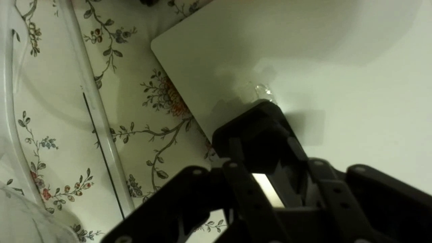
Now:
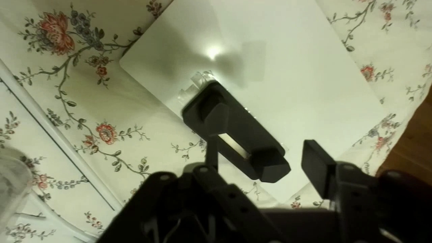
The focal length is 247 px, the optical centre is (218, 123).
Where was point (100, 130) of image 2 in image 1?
hidden
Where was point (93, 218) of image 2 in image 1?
out of view
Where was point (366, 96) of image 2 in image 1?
out of view
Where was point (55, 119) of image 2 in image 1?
[135, 188]
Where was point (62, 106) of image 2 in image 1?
[149, 174]
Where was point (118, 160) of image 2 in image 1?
out of view
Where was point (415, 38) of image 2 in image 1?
out of view
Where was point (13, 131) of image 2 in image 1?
[81, 193]
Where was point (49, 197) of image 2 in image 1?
out of view
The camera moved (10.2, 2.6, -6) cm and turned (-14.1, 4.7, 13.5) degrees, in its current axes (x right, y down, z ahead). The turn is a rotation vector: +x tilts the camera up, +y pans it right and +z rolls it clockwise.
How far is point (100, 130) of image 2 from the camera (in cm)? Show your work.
In image 1: hidden, so can't triangulate
Depth ~ 29.1 cm
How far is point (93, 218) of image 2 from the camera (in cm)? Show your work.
In image 1: out of view, so can't triangulate
Depth ~ 33.7 cm
